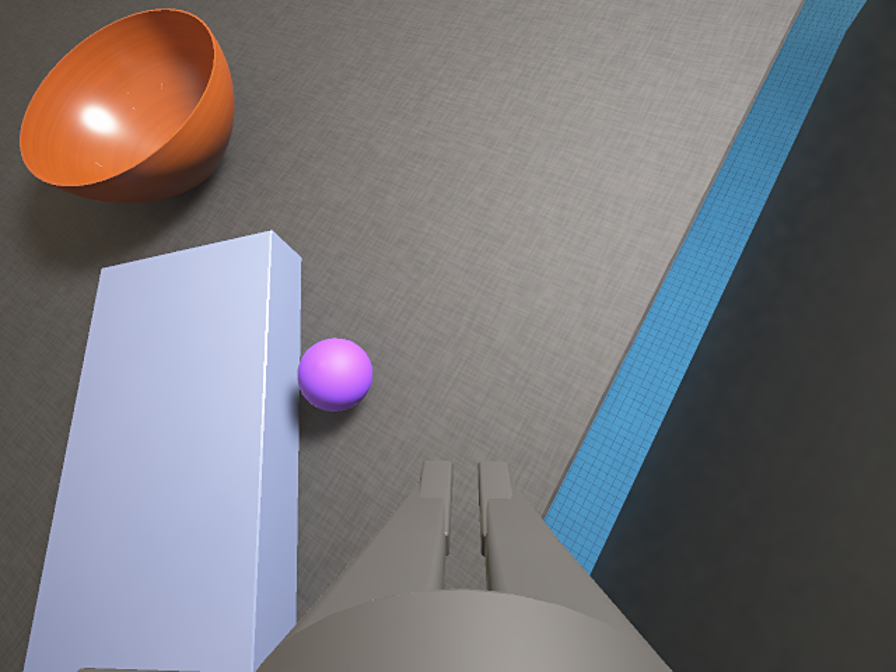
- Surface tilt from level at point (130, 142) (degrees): 43
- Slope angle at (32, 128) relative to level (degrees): 85
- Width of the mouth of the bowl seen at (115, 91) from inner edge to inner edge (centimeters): 14.7
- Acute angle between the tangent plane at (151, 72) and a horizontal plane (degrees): 56
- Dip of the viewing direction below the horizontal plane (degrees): 68
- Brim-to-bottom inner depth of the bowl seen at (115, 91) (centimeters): 6.2
